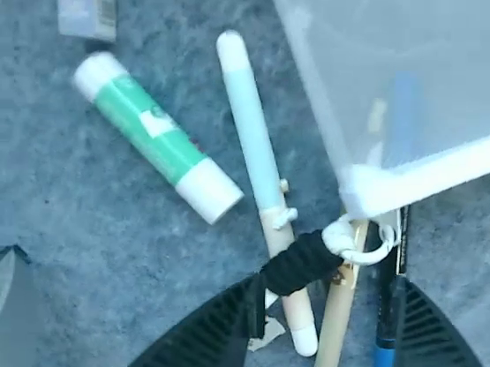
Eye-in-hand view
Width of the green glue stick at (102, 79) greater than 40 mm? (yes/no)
No.
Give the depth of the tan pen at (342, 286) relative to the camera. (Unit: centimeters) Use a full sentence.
The tan pen at (342, 286) has a depth from the camera of 16.9 cm.
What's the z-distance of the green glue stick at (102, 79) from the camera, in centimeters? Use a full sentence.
The camera sees the green glue stick at (102, 79) at a depth of 16.4 cm.
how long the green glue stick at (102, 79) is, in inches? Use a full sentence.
Tip to tip, the green glue stick at (102, 79) measures about 3.4 in.
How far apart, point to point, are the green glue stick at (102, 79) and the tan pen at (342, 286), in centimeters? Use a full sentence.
The green glue stick at (102, 79) and the tan pen at (342, 286) sit about 13.1 cm from each other.
